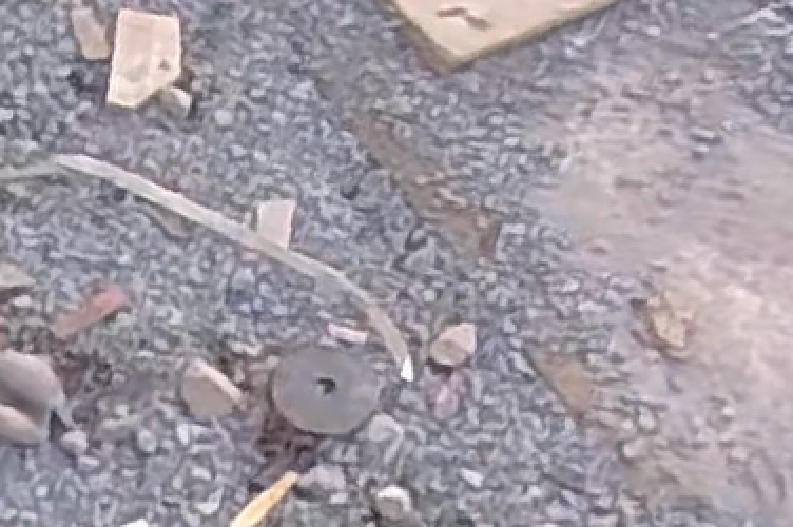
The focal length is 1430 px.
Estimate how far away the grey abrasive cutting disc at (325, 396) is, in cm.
93.9
